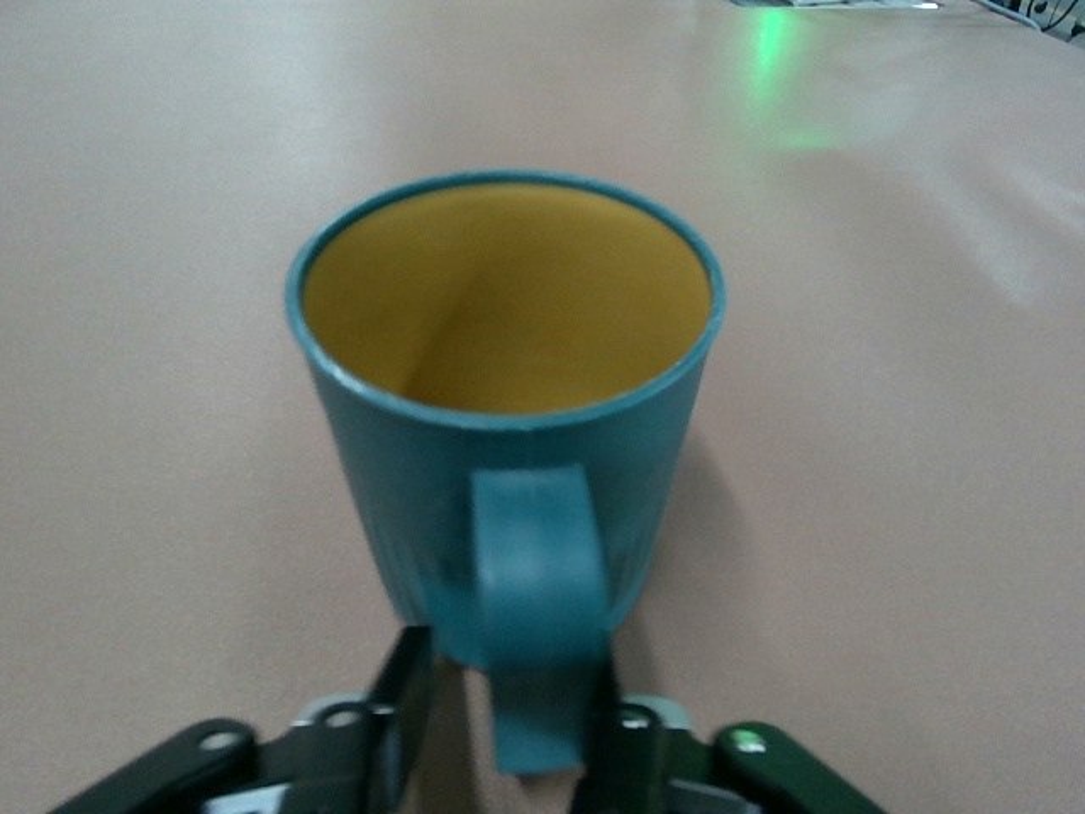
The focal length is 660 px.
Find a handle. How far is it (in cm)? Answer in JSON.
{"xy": [539, 575], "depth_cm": 10.6}
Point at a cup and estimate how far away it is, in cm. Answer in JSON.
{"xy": [506, 329], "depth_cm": 18.7}
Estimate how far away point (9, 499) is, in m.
0.20
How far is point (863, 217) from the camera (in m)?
0.34
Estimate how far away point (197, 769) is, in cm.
10.1
